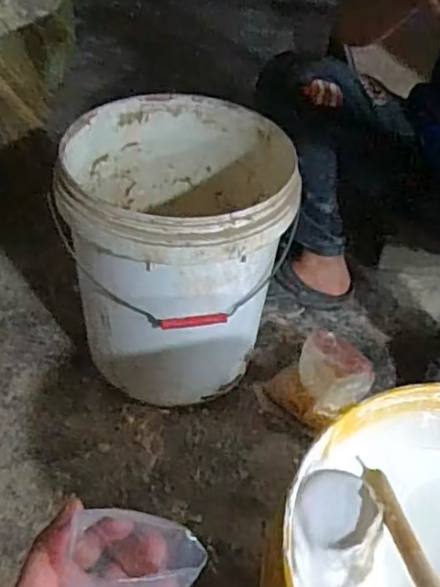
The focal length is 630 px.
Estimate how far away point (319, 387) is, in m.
0.919
